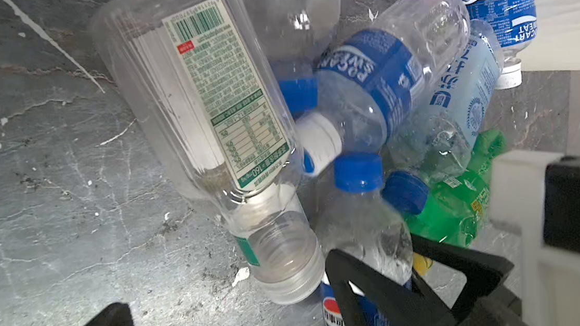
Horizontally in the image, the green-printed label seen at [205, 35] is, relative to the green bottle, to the left.
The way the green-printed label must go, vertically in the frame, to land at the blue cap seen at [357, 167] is down.
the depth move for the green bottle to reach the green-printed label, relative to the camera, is closer
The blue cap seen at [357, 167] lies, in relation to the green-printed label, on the right side of it in the image.
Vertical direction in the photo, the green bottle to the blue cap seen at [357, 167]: up.
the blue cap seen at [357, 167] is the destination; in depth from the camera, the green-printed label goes farther
